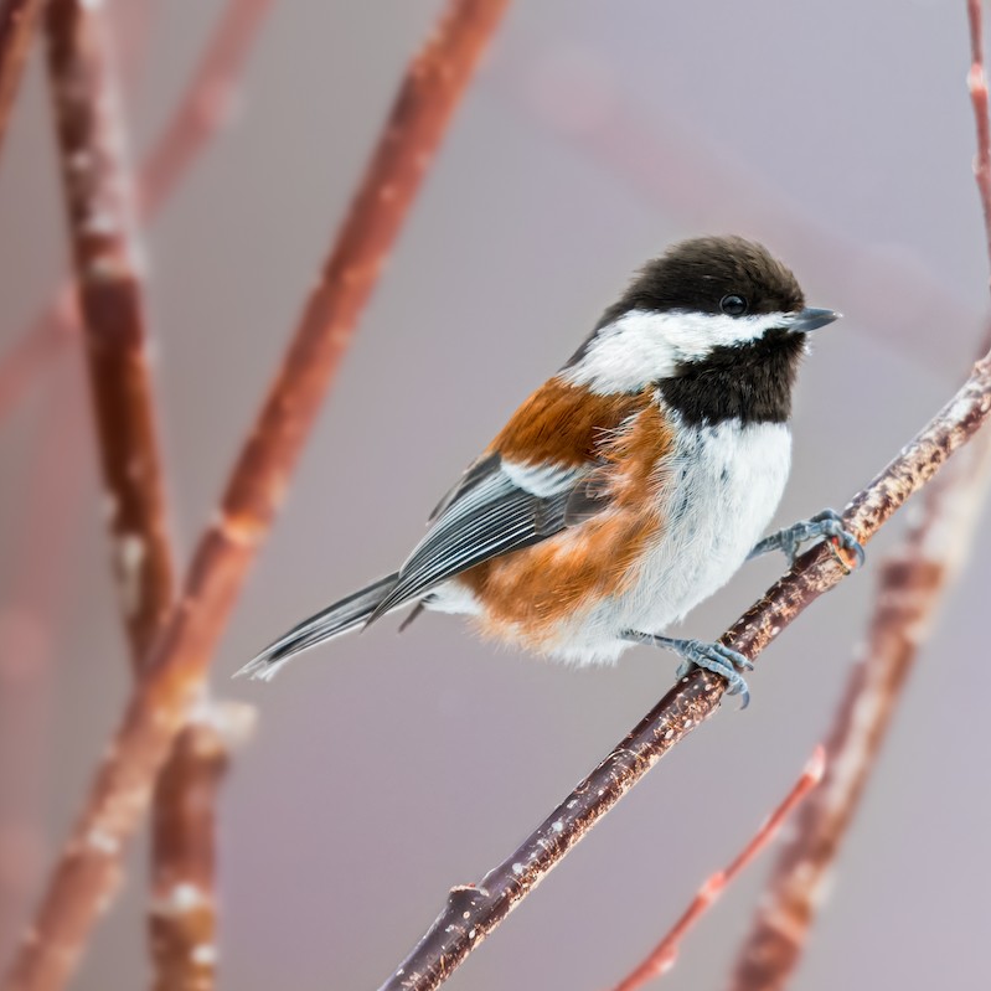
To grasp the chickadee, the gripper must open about 5.8 cm.
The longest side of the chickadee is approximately 10.4 cm.
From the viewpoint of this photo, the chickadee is 31.1 cm away.
